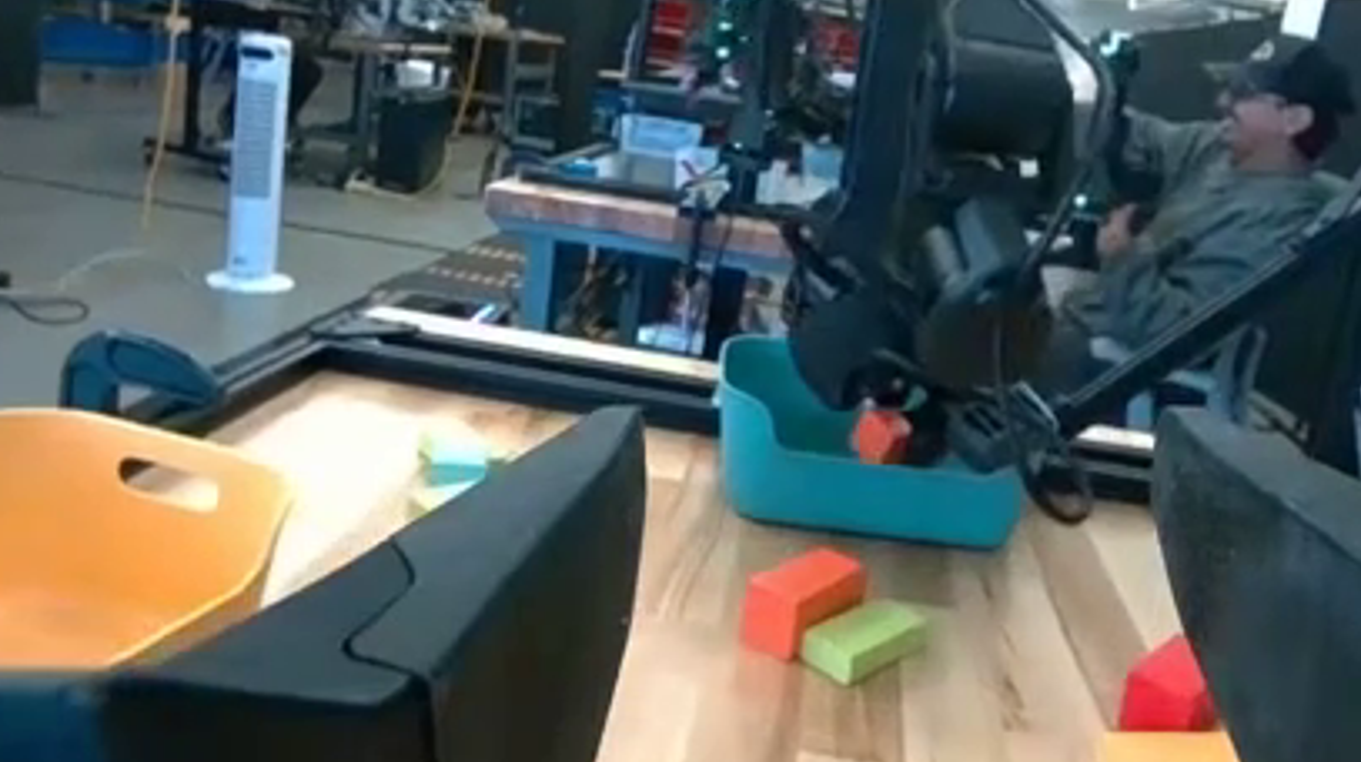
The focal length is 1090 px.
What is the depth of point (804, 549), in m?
0.612
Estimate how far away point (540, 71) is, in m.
4.900
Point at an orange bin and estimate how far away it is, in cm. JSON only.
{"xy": [15, 536], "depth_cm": 42.9}
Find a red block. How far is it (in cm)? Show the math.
Position in the image: (1165, 703)
Edge pixels: (1167, 643), (1167, 730)
Size in the image = 730 - 643 = 87 px
Physical size ≈ 4.0 cm
Distance from the camera = focal length * physical size / size in the image = 1090 * 4.0 / 87 = 50.1 cm
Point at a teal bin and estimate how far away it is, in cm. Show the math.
Position in the image: (800, 482)
Edge pixels: (715, 400), (970, 547)
Size in the image = sqrt((970 - 715)^2 + (547 - 400)^2) = 294 px
Physical size ≈ 16.9 cm
Distance from the camera = focal length * physical size / size in the image = 1090 * 16.9 / 294 = 62.7 cm
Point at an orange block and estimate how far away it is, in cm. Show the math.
Position in the image: (810, 586)
Edge pixels: (743, 642), (845, 556)
Size in the image = sqrt((845 - 743)^2 + (642 - 556)^2) = 133 px
Physical size ≈ 6.5 cm
Distance from the camera = focal length * physical size / size in the image = 1090 * 6.5 / 133 = 53.3 cm
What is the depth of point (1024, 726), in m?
0.474
